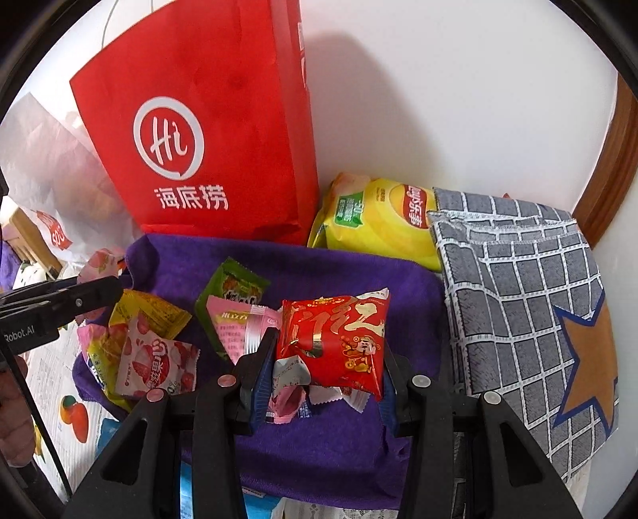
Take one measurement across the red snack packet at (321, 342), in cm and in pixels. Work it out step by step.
Actual size: about 4.1 cm
Edge pixels: (278, 341), (383, 344)
Apparent size = sqrt((383 - 278)^2 + (344 - 341)^2) = 105 px
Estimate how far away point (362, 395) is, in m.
0.13
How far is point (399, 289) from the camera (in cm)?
21.1
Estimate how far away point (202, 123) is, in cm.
14.1
